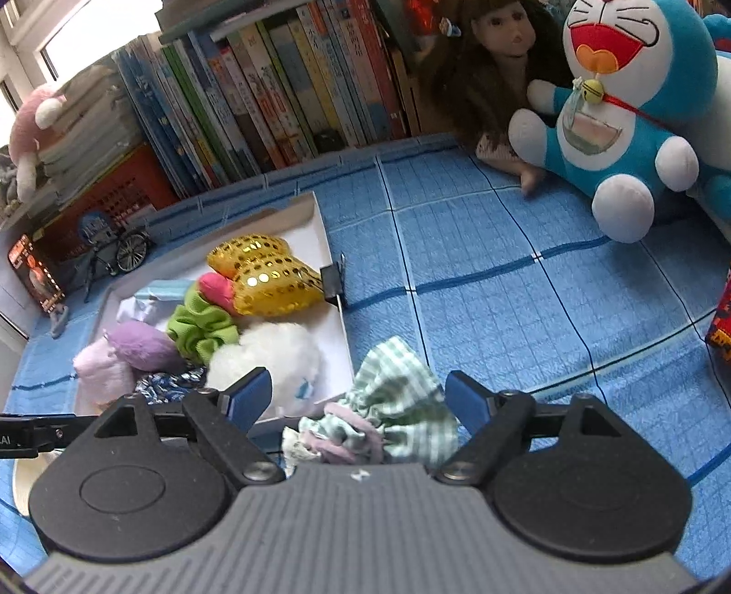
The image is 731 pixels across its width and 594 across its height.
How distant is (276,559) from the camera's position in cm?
3.5

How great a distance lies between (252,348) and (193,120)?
37.4 cm

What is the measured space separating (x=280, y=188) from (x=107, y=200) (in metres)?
0.31

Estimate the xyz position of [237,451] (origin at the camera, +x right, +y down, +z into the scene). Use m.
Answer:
(-0.026, 0.034, 0.063)

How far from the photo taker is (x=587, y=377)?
18.5 centimetres

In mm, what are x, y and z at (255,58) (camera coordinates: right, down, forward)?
(-145, -315, 364)

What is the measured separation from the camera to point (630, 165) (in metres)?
0.19

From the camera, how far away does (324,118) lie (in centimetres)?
45.6

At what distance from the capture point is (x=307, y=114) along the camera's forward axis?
0.45 m

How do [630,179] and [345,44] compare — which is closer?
[630,179]

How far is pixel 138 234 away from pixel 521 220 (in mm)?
535

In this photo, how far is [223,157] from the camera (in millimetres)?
461

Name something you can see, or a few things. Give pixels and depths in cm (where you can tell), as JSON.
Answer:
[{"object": "doll", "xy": [489, 55], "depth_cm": 28.2}, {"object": "tray", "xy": [337, 321]}, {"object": "Doraemon plush", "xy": [612, 119], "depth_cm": 19.5}, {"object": "green checked scrunchie", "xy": [389, 411], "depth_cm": 16.1}]

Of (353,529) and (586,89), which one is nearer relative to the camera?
(353,529)

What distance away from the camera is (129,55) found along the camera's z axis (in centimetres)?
28.6

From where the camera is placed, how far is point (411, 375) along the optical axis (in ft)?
0.52

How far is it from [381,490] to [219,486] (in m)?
0.03

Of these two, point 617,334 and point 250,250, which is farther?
point 250,250
